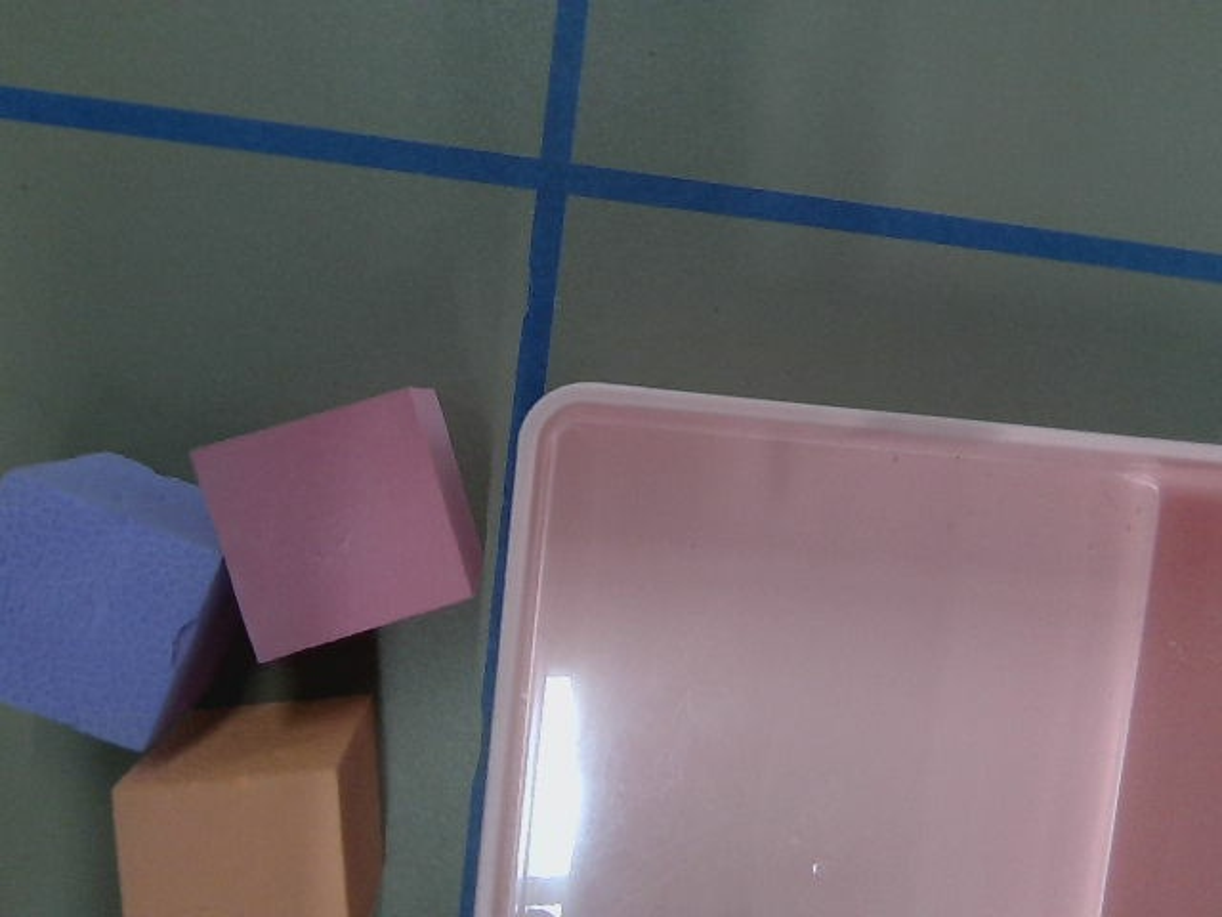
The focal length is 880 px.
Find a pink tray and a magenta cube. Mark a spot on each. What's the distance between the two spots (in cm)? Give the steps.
Pink tray: pixel (842, 663), depth ≈ 31.1 cm
Magenta cube: pixel (340, 514), depth ≈ 23.5 cm
Gap in the image plane ≈ 16.4 cm
Depth gap = 31.1 − 23.5 = 7.6 cm
Straight-line distance = √(gap in the image plane² + depth gap²) = √(16.4² + 7.6²) = 18.1 cm
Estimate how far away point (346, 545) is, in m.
0.236
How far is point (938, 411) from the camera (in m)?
0.308
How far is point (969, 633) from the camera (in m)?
0.315
